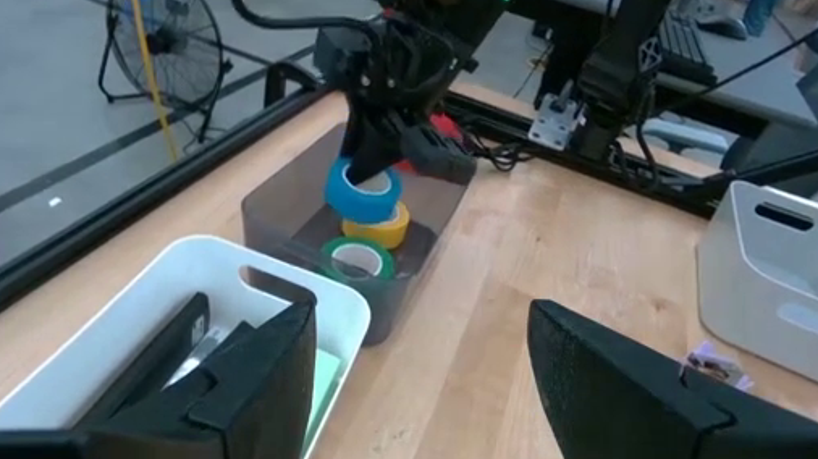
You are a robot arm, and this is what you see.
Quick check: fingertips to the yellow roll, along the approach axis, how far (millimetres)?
344 mm

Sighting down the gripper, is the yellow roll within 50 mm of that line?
no

